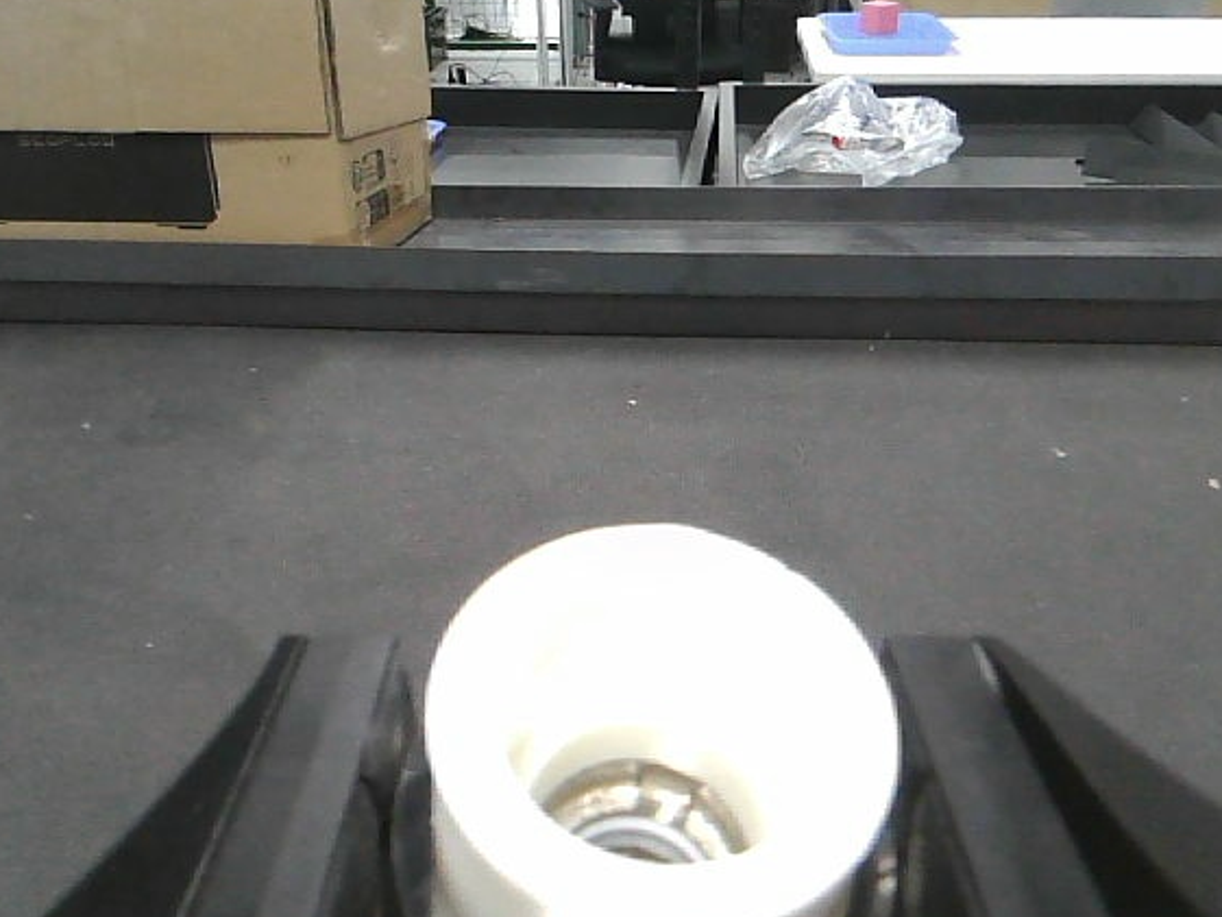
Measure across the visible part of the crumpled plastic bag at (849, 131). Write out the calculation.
Actual size ≈ 26.5 cm
Edges: (767, 127), (960, 137)
Size in the image = √((960 - 767)² + (137 - 127)²) = 193 px
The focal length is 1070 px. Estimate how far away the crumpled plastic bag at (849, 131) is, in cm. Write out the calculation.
Depth = focal length · actual size / size in the image = 1070 · 26.5 / 193 = 146.9 cm
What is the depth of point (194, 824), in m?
0.08
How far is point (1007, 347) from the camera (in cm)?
88.1
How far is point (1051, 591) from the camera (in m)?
0.62
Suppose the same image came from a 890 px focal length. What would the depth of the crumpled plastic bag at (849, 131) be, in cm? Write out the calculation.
Depth = focal length · actual size / size in the image = 890 · 26.5 / 193 = 122.2 cm
